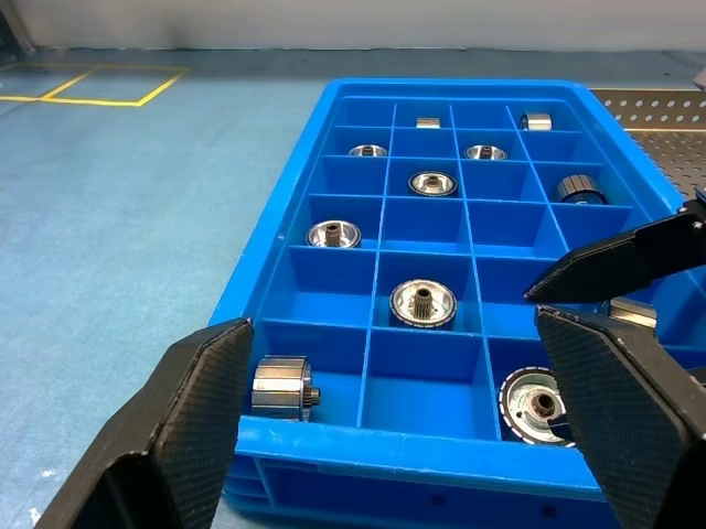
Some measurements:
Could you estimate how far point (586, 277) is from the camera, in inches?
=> 7.6
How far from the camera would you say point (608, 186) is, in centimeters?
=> 28.8
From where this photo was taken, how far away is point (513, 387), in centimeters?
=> 19.0
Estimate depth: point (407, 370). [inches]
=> 8.6
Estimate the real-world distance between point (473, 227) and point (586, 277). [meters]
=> 0.102
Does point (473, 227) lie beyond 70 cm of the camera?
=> No.
